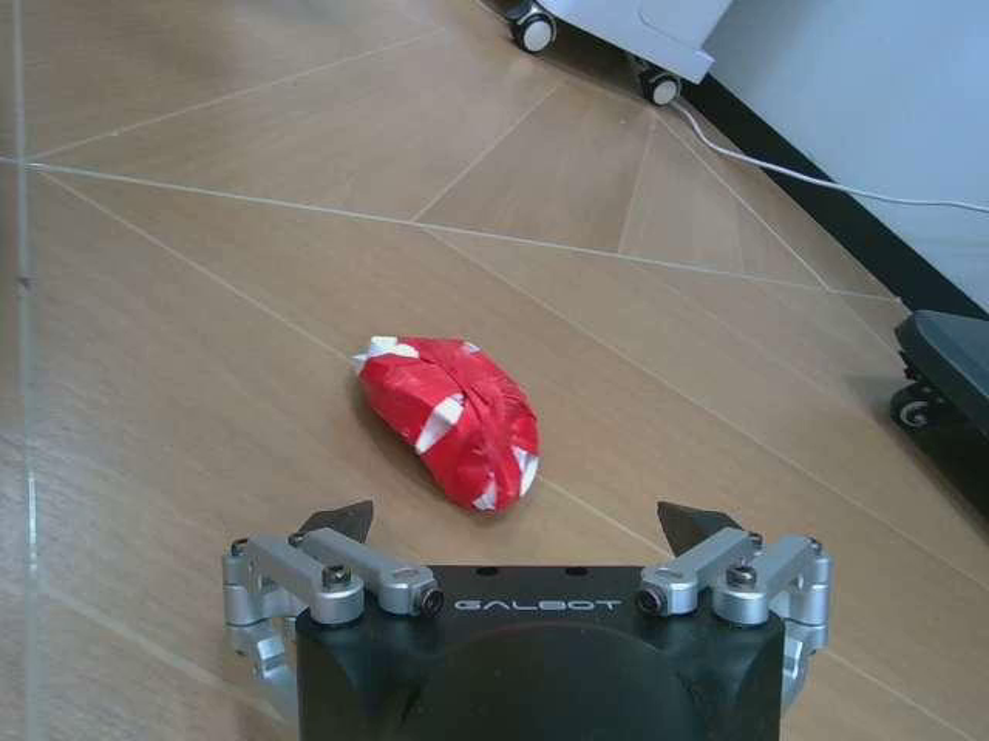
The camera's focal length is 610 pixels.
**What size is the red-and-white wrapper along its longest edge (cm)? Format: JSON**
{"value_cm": 8.6}

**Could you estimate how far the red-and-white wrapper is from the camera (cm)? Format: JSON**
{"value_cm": 23.6}

